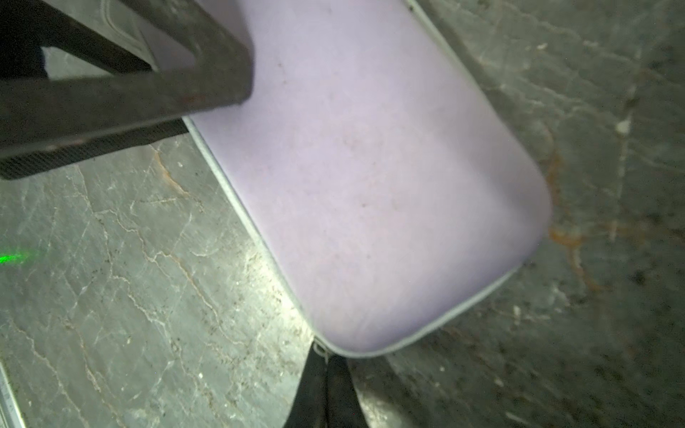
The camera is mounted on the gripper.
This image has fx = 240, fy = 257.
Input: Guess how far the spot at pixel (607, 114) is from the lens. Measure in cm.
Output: Roughly 8.2 centimetres.
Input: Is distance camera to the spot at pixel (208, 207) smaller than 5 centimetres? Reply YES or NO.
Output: NO.
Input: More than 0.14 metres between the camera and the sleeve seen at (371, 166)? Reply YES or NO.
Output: NO.
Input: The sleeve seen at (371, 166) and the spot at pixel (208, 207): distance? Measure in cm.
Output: They're about 8.9 centimetres apart.
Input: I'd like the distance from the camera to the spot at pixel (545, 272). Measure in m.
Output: Somewhere near 0.086 metres.
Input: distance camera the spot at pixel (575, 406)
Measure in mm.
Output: It's 83 millimetres away.
